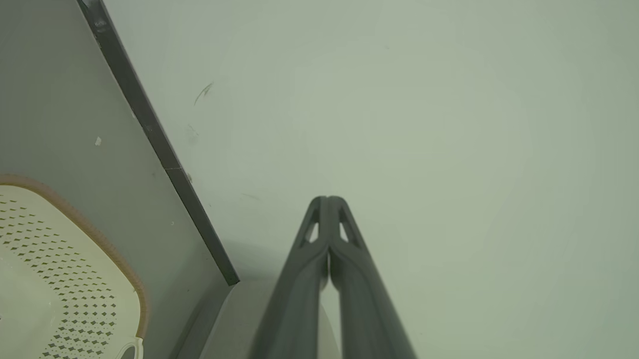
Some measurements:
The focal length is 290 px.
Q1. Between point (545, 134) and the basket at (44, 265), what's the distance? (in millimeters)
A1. distance from point (545, 134) to the basket at (44, 265) is roughly 782 millimetres

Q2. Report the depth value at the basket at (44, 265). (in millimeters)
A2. The range from the camera to the basket at (44, 265) is 379 millimetres.

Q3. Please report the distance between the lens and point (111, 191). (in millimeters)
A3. Point (111, 191) has a depth from the camera of 535 millimetres.

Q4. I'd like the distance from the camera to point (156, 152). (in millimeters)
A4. The estimated depth of point (156, 152) from the camera is 638 millimetres.

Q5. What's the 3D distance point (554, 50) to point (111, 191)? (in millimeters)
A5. distance from point (554, 50) to point (111, 191) is roughly 778 millimetres

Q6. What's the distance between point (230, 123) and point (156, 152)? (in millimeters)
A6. The distance of point (230, 123) from point (156, 152) is about 198 millimetres.

